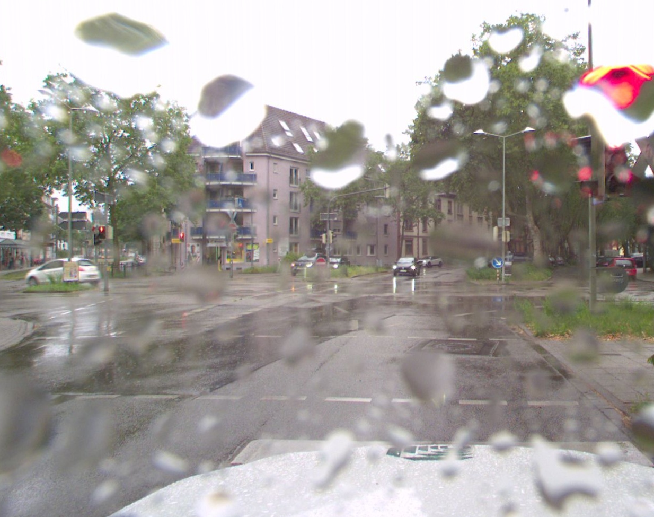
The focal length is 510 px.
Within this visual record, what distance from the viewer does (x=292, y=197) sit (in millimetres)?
58814

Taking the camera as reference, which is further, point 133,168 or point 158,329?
point 133,168

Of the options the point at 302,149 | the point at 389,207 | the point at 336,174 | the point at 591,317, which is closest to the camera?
the point at 591,317

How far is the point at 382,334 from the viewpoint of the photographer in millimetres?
9319

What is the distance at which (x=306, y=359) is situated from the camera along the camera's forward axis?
7493 millimetres

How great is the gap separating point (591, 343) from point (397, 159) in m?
59.1

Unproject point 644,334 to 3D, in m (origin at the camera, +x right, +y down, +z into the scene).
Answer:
(5.60, 1.34, 8.23)

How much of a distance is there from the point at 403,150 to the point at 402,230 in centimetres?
1303

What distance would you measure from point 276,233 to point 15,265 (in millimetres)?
25950

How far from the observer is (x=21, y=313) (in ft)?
52.8

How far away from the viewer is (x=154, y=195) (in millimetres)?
37146

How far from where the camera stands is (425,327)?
997cm

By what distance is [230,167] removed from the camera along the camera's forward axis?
189 ft

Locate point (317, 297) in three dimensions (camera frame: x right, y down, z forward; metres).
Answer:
(-0.32, 2.24, 30.80)

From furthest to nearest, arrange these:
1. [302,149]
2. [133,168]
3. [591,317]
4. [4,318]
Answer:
[302,149] → [133,168] → [4,318] → [591,317]

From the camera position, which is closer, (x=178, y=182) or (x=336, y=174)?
(x=178, y=182)

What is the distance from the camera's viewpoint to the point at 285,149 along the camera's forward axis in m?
57.8

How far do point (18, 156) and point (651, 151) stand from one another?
3844 centimetres

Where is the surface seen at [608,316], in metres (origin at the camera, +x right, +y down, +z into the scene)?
(5.71, 1.17, 9.57)

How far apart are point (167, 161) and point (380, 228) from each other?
35.9 meters

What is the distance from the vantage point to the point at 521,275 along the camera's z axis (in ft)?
99.4

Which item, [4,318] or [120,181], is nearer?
[4,318]

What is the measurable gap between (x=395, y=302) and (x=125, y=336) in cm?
726
